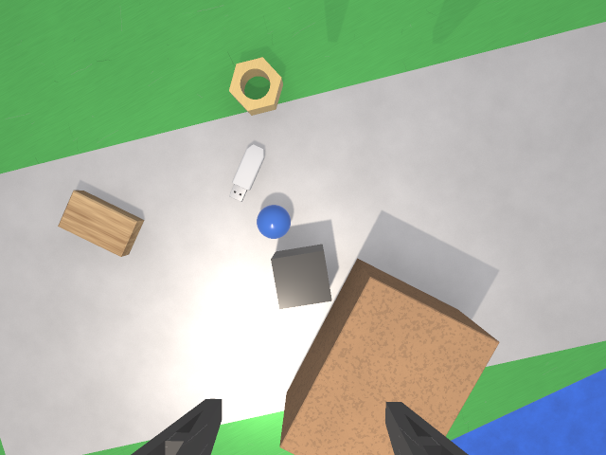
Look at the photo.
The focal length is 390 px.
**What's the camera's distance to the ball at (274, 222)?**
about 12.6 inches

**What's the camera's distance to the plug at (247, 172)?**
about 13.3 inches

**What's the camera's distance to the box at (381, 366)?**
about 10.9 inches

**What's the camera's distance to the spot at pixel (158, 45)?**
about 13.3 inches

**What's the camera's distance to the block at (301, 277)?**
about 12.2 inches

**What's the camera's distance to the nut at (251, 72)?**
about 12.8 inches

